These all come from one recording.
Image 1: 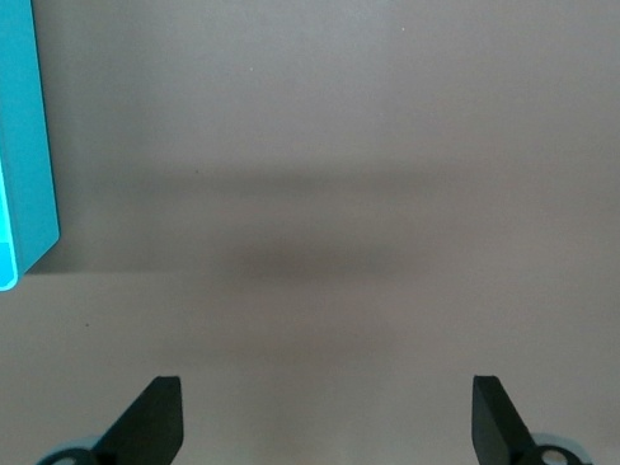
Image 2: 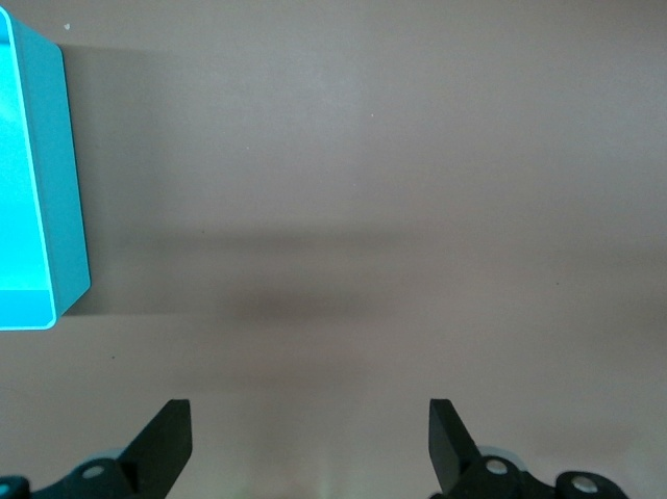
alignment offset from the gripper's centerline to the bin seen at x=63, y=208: 305 mm left, 88 mm up.
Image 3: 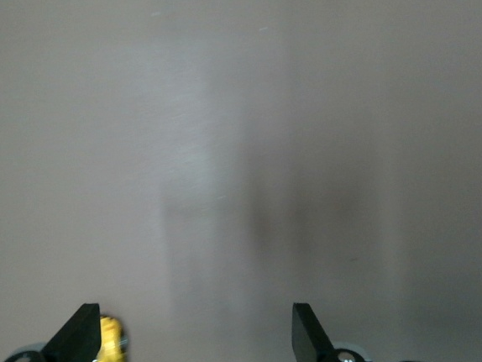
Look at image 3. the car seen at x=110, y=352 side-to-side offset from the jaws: 83 mm left.
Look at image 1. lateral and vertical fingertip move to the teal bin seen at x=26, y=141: 306 mm left, 90 mm up.
